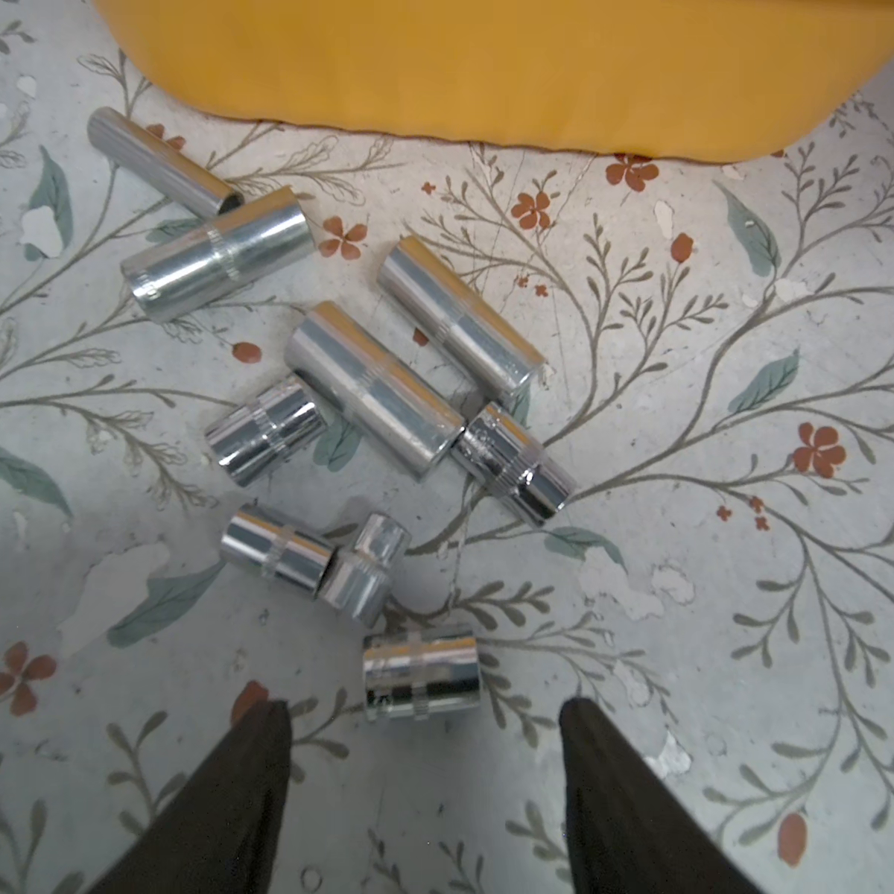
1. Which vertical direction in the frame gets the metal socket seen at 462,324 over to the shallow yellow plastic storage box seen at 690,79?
Up.
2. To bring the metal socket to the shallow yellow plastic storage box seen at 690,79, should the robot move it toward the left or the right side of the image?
Right.
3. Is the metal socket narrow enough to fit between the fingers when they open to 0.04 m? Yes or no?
Yes.
